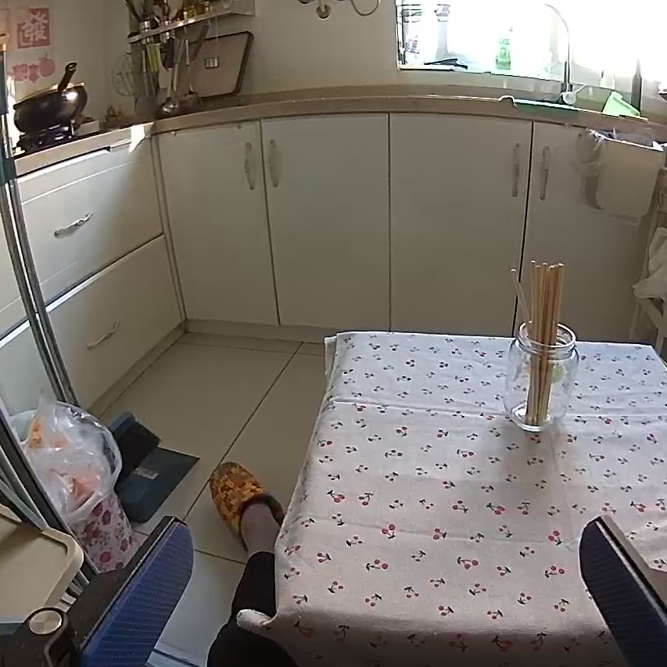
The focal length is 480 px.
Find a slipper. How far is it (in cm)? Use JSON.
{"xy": [232, 485], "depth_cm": 96.9}
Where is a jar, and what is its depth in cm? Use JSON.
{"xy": [554, 366], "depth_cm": 53.4}
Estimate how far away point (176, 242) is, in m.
1.454
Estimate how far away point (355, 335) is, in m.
0.761
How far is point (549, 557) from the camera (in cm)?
41.3
